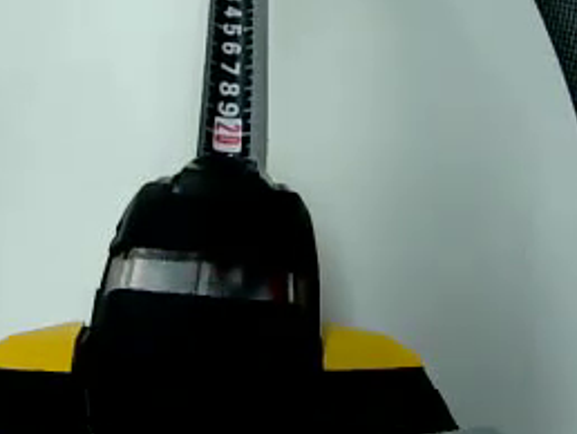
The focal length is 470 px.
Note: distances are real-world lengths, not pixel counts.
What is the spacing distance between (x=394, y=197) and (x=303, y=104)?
0.056m

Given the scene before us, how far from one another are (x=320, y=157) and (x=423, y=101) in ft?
0.189

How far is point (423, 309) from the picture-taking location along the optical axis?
178mm

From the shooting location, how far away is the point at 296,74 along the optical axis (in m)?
0.202

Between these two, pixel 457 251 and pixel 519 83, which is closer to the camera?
pixel 457 251

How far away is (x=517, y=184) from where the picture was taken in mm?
199

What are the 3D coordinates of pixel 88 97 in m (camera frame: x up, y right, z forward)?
(0.050, -0.086, 0.185)

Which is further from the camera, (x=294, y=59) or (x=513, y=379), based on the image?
(x=294, y=59)

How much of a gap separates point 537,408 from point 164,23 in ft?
0.796

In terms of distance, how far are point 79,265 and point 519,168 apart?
0.192 m

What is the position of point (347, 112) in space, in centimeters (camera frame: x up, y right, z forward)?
(4.4, 2.6, 19.9)

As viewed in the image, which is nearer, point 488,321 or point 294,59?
point 488,321

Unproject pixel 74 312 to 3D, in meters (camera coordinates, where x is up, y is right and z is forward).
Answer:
(-0.038, -0.075, 0.158)

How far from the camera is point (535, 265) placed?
0.621ft

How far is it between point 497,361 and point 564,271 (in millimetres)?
53

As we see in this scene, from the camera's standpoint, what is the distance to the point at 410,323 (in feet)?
0.578

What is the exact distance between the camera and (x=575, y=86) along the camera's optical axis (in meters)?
0.253

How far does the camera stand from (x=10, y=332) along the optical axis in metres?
0.152

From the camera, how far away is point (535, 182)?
0.201 m

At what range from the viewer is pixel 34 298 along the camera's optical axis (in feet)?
0.517

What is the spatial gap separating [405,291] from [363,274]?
0.061 ft
